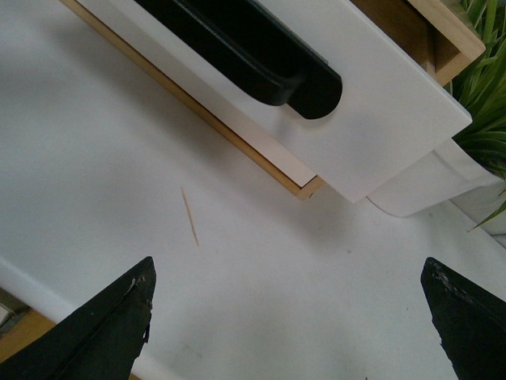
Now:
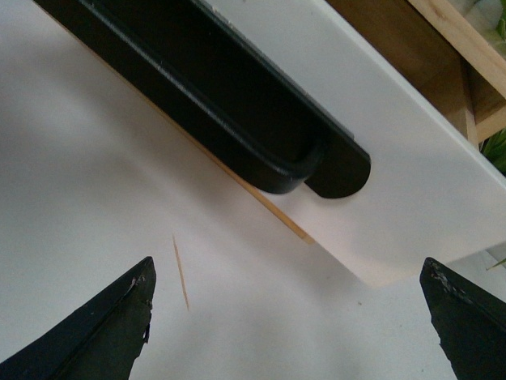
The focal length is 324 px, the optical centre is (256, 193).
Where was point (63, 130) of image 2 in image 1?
[80, 97]
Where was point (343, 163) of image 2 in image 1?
[321, 85]
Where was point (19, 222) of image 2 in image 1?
[50, 170]
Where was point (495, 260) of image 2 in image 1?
[475, 223]
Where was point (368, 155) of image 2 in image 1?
[340, 76]
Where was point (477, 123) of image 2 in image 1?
[436, 72]
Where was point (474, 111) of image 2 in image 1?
[435, 64]
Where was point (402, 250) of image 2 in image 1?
[372, 160]
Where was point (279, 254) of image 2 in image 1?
[275, 207]
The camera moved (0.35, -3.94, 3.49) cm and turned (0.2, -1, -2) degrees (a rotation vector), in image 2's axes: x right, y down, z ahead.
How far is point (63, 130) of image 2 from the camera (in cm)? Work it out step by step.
In image 1: (80, 97)
Lens distortion: small
Corrected for the turn = (80, 97) rotated by (-0.2, 1, 2) degrees = (91, 93)
Parallax in y = 93 - 130 = -37 px
Pixels from centre = 93 - 193 = -100 px
Depth = (focal length × move down - pixels from centre × move ahead) / parallax = (324 × (-3.94) - (-100) × 3.49) / (-37) = (-1276.56 - (-349)) / (-37) = -927.56 / (-37) = 25.1 cm
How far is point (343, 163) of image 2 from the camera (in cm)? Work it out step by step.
In image 1: (321, 85)
Lens distortion: small
Corrected for the turn = (321, 85) rotated by (-0.2, 1, 2) degrees = (331, 88)
Parallax in y = 88 - 163 = -75 px
Pixels from centre = 88 - 193 = -105 px
Depth = (focal length × move down - pixels from centre × move ahead) / parallax = (324 × (-3.94) - (-105) × 3.49) / (-75) = (-1276.56 - (-366.45)) / (-75) = -910.11 / (-75) = 12.1 cm
